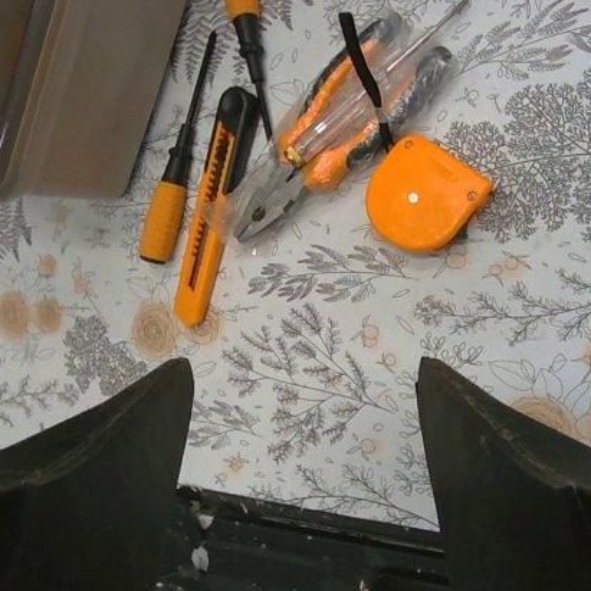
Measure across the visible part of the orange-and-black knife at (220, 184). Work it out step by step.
True size ≈ 15.8 cm
Endpoints: (185, 325), (244, 91)
Apparent size = √((244 − 185)² + (325 − 91)²) = 241 px
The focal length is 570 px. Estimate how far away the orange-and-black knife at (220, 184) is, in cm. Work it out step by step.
Distance = focal length × true size / apparent size = 570 × 15.8 / 241 = 37.4 cm
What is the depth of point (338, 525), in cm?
35.2
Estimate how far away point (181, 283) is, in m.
0.38
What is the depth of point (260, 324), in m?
0.37
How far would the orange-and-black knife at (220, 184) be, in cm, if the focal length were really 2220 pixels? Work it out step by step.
Distance = focal length × true size / apparent size = 2220 × 15.8 / 241 = 145.5 cm
